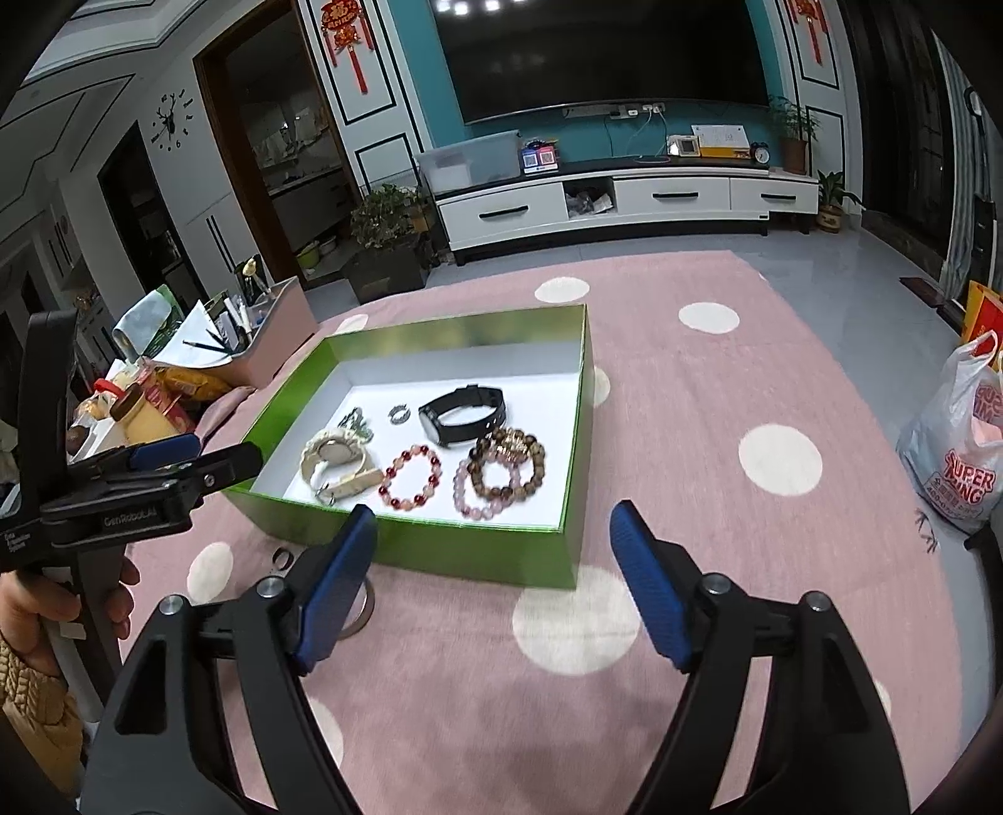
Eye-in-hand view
A grasp on the black watch requires a jaw opening of about 7.2cm.
Of the green box and the black watch, the one nearer the lens is the green box.
